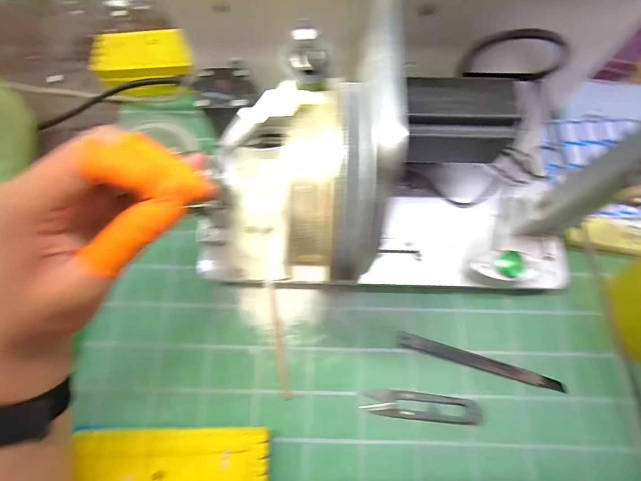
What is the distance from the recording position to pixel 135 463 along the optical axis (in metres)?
0.274

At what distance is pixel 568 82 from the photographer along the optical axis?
0.298 m

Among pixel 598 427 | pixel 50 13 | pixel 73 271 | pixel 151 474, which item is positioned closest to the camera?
pixel 73 271

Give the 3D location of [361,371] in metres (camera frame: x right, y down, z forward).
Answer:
(0.039, 0.124, 0.322)

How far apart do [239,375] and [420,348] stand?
169mm

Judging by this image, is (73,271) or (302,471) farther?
(302,471)

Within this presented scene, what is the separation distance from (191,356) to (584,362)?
1.190ft

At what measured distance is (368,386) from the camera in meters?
0.319

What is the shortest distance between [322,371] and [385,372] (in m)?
0.060

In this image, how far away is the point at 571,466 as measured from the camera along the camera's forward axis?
293 mm

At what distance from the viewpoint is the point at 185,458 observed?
0.270 metres

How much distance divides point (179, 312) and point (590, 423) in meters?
0.386

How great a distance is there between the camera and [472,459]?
0.295 meters

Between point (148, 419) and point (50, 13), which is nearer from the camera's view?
point (148, 419)

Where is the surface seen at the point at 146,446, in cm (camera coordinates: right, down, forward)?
(-14.1, 16.6, 27.5)

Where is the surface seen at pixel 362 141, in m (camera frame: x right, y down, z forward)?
(0.019, -0.045, 0.153)

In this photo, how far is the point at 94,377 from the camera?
1.002 ft

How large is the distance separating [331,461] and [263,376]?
91 mm

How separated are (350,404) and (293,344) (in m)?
0.074

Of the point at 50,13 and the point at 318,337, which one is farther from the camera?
the point at 50,13

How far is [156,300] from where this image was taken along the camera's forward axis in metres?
0.334

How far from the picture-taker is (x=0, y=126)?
32.7cm

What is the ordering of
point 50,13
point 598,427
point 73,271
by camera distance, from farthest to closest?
point 50,13 → point 598,427 → point 73,271
